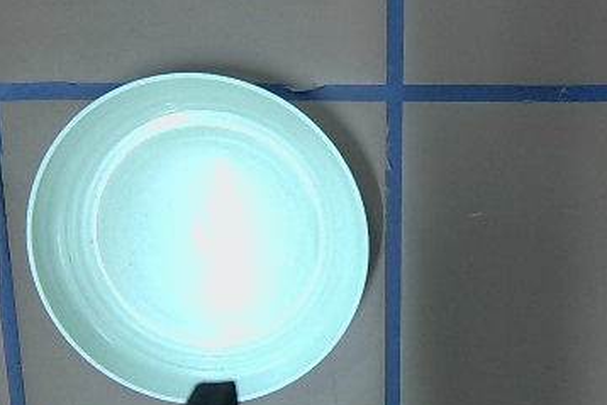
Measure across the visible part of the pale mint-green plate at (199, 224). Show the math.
Real span ≈ 19.4 cm
Edge pixels: (27, 237), (367, 237)
Span in pixels = 367 − 27 = 340 px
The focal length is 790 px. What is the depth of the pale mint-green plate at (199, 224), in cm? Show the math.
Depth = focal length × real span / span in pixels = 790 × 19.4 / 340 = 45.1 cm
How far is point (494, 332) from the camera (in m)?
0.495
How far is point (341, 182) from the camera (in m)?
0.455
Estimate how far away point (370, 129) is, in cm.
46.7
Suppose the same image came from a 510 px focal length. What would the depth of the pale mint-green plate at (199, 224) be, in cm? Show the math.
Depth = focal length × real span / span in pixels = 510 × 19.4 / 340 = 29.1 cm
